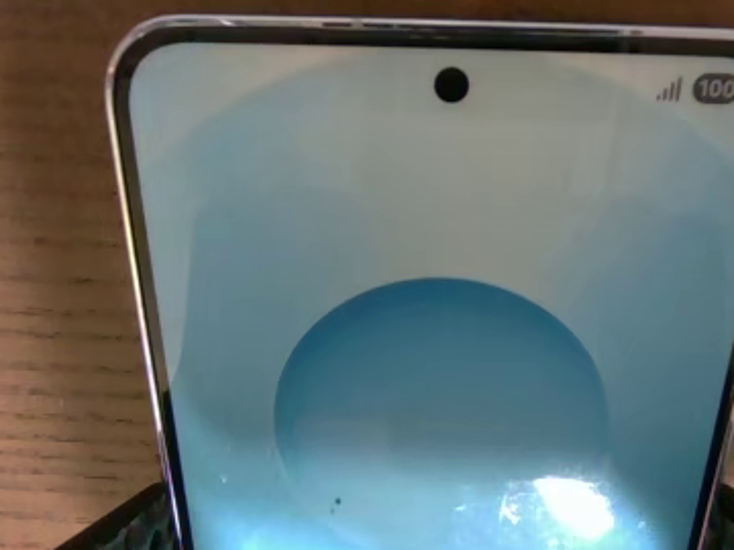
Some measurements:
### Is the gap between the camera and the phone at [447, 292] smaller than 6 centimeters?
No.

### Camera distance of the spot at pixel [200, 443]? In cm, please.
Roughly 8.4 centimeters.

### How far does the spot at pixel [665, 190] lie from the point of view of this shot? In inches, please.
Roughly 2.6 inches.

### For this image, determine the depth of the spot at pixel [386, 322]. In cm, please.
Roughly 7.5 centimeters.

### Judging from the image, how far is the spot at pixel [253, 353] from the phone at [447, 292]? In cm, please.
Roughly 2.4 centimeters.

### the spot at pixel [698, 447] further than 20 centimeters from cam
No.

